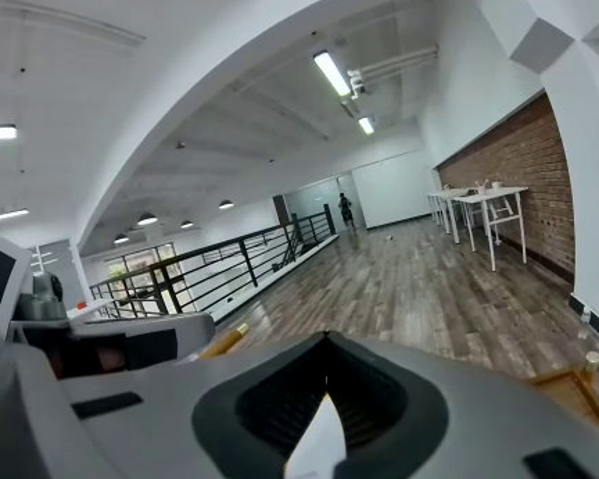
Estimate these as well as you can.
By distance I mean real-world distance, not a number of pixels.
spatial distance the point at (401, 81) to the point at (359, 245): 3.6 m
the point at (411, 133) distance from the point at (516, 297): 4.8 m
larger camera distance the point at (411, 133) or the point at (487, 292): The point at (411, 133)
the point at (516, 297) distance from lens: 1.1 m
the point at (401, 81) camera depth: 3.0 m
